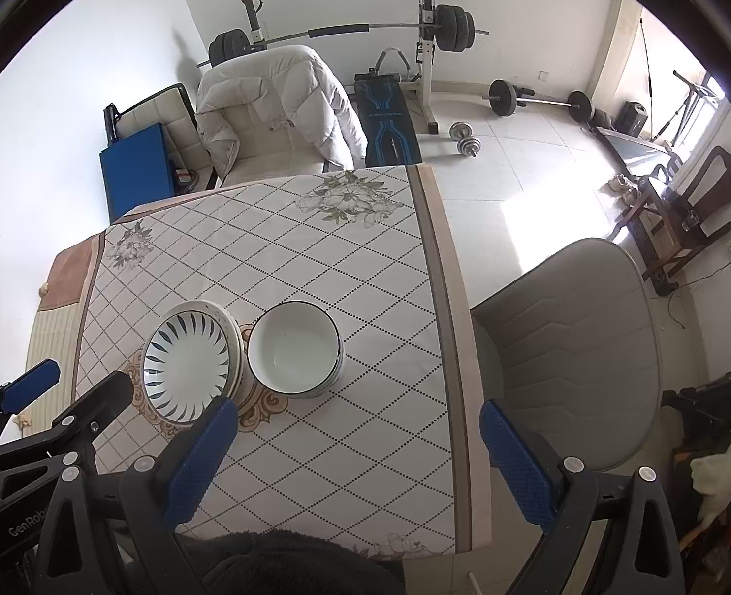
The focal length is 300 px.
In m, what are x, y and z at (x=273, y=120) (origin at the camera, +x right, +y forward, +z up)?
(-0.328, 0.935, 0.650)

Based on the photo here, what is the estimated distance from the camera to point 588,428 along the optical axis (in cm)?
34.1

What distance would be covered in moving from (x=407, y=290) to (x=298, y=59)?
85.5cm

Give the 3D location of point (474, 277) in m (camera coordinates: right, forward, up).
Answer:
(0.475, 1.268, 0.091)

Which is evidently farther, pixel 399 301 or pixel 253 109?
pixel 253 109

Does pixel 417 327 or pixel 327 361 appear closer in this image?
pixel 327 361

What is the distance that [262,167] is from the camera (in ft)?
3.45

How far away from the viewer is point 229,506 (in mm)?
347

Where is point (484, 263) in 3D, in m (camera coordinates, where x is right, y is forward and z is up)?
(0.533, 1.290, 0.154)

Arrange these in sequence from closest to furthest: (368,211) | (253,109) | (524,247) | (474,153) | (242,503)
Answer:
(242,503) → (368,211) → (253,109) → (524,247) → (474,153)

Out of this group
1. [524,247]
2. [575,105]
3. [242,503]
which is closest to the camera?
[242,503]

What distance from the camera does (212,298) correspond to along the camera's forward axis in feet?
1.61

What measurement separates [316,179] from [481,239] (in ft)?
3.27

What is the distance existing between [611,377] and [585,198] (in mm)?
1657

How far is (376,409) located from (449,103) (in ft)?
7.28

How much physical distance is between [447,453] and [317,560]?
22.3 cm

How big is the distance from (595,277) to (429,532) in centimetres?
46.2

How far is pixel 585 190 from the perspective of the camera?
1461 mm

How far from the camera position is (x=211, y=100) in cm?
80.2

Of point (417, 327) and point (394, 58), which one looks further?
point (394, 58)

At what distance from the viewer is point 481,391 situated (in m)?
0.40

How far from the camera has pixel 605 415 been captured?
317mm

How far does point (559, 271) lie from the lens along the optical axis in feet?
1.54
